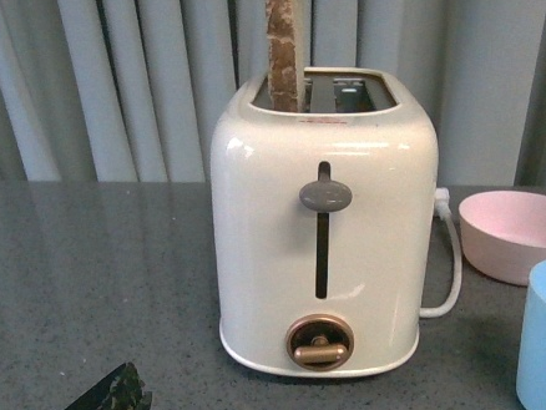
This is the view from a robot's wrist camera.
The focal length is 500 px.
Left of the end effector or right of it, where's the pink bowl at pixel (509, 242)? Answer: Confirmed: right.
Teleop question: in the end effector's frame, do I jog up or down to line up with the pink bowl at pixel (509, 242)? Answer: Move down.
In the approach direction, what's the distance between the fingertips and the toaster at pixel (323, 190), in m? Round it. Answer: Looks like 0.13 metres.
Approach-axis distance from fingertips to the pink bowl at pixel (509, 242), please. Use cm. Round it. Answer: The pink bowl at pixel (509, 242): 27 centimetres.
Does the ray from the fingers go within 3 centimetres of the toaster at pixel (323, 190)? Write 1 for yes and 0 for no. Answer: 1
